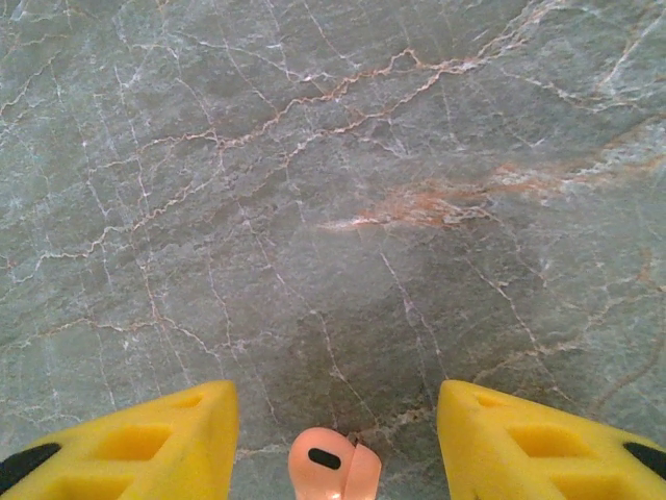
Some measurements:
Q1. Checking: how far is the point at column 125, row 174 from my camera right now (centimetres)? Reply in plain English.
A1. Along the camera's viewing axis, the point at column 125, row 174 is 12.0 centimetres out.

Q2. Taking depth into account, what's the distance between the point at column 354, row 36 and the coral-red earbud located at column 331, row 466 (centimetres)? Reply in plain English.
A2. The vector from the point at column 354, row 36 to the coral-red earbud located at column 331, row 466 has a length of 10.1 centimetres.

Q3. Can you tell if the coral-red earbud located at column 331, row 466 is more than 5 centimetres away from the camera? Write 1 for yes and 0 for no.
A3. 1

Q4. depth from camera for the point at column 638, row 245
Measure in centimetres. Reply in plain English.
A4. The estimated depth of the point at column 638, row 245 from the camera is 8.2 centimetres.

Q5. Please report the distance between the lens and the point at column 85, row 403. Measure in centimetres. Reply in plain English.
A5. The distance between the lens and the point at column 85, row 403 is 12.6 centimetres.

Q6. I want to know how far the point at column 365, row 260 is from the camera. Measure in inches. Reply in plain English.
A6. From the lens, the point at column 365, row 260 is about 3.9 inches away.

